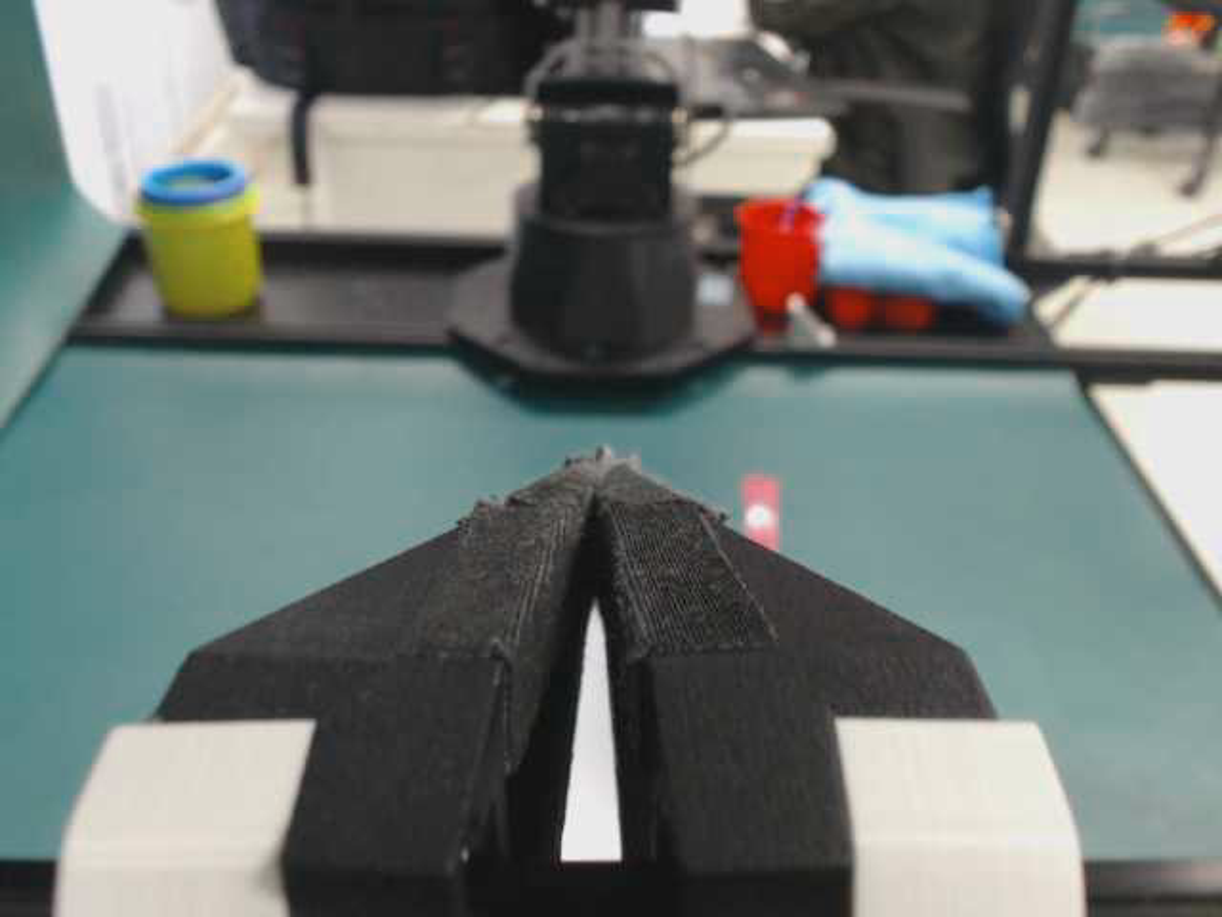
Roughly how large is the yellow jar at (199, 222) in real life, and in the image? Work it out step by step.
Real size: about 11.4 cm
Endpoints: (196, 161), (204, 320)
Size in pixels = sqrt((204 - 196)^2 + (320 - 161)^2) = 159 px
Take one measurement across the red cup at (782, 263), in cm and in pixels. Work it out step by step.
Real size: about 5.7 cm
Endpoints: (739, 263), (816, 263)
Size in pixels = 816 - 739 = 77 px
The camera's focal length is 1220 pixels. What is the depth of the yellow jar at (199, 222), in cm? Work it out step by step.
Distance = focal length * real size / size in pixels = 1220 * 11.4 / 159 = 87.5 cm
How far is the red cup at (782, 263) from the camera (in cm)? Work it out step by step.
Distance = focal length * real size / size in pixels = 1220 * 5.7 / 77 = 90.3 cm
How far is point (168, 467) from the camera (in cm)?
69.1
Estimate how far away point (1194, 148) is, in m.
3.726
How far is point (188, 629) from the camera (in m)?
0.571
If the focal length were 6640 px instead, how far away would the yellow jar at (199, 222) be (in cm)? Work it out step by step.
Distance = focal length * real size / size in pixels = 6640 * 11.4 / 159 = 476.1 cm
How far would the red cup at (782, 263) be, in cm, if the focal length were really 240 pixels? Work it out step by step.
Distance = focal length * real size / size in pixels = 240 * 5.7 / 77 = 17.8 cm
